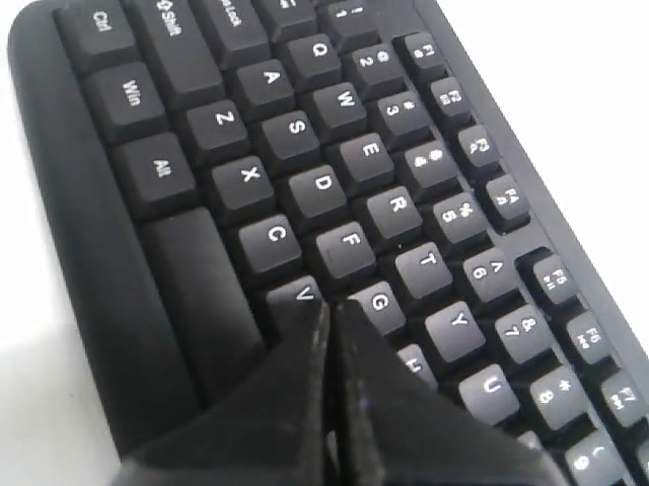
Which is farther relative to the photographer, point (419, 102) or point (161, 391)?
point (419, 102)

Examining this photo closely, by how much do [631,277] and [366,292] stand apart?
11.8 centimetres

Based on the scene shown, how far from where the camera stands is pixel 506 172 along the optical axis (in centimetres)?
16.4

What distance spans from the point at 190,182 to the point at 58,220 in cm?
3.5

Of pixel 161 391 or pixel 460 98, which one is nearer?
pixel 161 391

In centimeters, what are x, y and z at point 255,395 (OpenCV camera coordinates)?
(-1.0, 2.5, 7.4)

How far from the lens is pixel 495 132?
16.9 cm

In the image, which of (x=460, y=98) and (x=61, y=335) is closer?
(x=61, y=335)

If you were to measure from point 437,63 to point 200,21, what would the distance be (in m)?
0.078

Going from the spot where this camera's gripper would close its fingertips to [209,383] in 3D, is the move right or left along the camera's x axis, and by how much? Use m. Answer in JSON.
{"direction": "left", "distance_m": 0.029}

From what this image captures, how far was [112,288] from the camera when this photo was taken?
12.7 cm

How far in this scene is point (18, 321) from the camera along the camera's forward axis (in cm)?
13.1

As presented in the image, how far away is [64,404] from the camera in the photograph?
127 millimetres

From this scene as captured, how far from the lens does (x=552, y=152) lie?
20.2 cm

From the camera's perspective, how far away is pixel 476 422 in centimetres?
6.7

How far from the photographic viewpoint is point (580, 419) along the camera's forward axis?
141mm

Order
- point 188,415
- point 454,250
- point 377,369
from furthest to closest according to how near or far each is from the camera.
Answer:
point 454,250 → point 188,415 → point 377,369

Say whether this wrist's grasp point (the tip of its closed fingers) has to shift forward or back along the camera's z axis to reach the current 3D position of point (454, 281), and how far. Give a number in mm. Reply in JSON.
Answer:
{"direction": "forward", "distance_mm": 28}

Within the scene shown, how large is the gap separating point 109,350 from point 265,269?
43mm

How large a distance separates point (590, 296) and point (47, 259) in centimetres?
15.9

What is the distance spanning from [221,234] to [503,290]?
0.272 ft

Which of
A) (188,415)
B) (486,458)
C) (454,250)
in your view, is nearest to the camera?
(486,458)

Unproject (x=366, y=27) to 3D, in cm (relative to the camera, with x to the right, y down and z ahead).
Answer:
(1.4, -6.5, 16.8)

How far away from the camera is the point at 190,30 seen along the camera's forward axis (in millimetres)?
151

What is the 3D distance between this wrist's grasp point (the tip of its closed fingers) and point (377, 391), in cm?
4.6

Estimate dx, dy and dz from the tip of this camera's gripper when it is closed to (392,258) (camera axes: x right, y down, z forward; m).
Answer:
(0.018, -0.023, 0.022)

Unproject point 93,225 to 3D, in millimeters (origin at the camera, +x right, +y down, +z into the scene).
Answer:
(-60, 1, 131)
